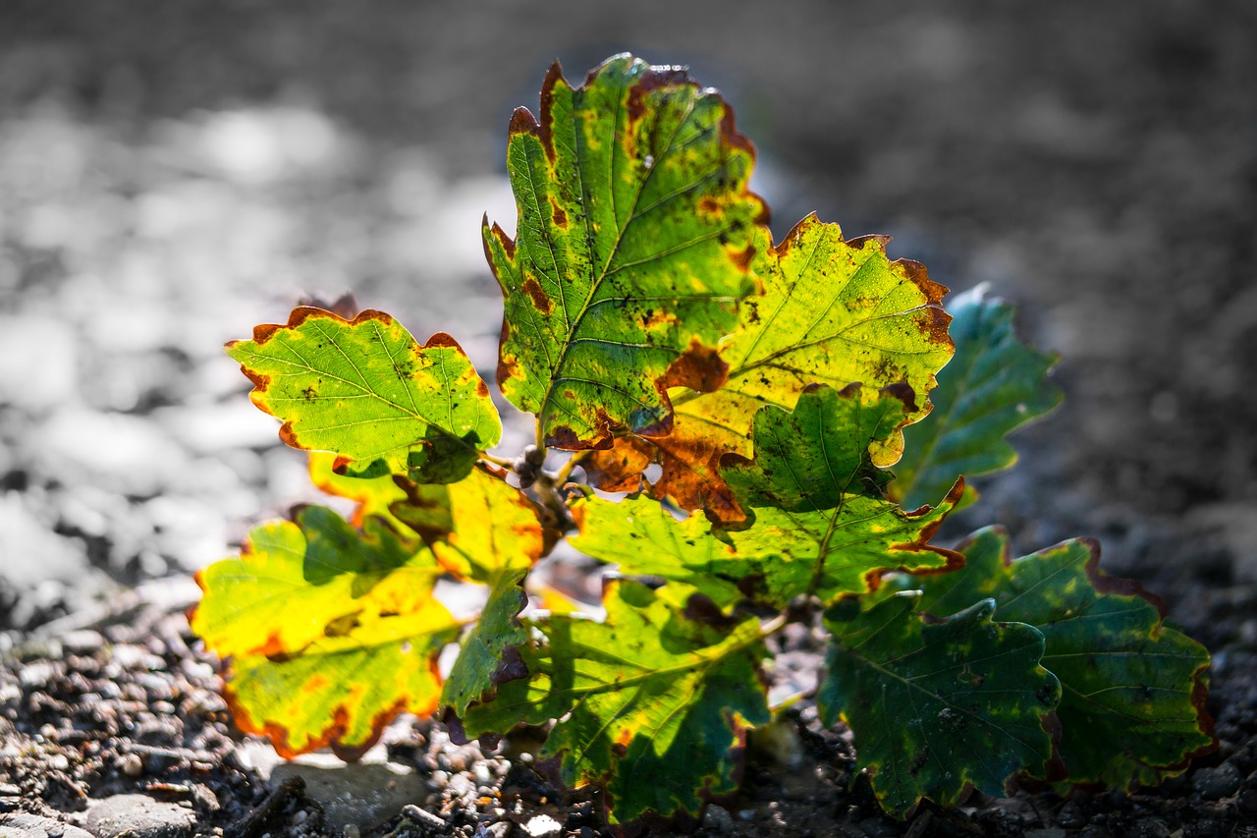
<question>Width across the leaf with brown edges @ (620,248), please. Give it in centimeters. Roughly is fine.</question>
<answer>About 4 centimeters, judging by the image.</answer>
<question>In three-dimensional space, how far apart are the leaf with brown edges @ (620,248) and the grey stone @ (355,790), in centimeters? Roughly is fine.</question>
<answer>Just about 12 centimeters.</answer>
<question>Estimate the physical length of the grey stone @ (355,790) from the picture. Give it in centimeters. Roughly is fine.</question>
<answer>Roughly 3 centimeters at its longest.</answer>
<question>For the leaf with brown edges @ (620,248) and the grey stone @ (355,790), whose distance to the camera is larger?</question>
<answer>The grey stone sits farther back.</answer>
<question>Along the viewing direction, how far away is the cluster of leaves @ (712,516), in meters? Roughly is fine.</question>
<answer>I'd estimate 0.27 meters.</answer>
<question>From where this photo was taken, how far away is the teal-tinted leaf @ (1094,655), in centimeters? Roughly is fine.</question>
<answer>It's 29 centimeters away.</answer>
